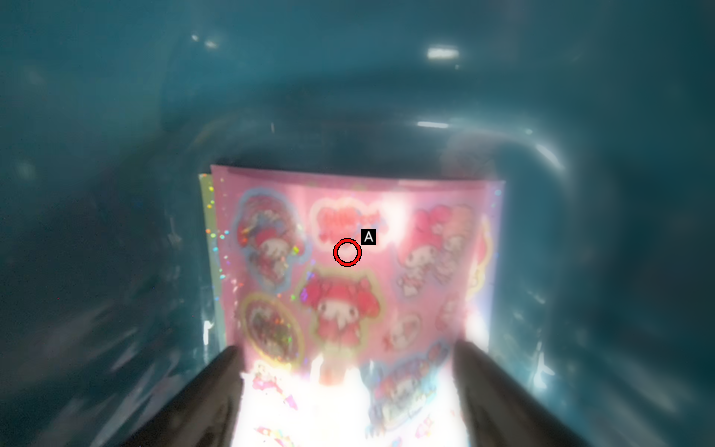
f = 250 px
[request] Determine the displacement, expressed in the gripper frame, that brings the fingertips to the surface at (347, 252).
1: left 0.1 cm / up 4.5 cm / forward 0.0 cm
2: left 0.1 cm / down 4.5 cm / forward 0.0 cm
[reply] 1
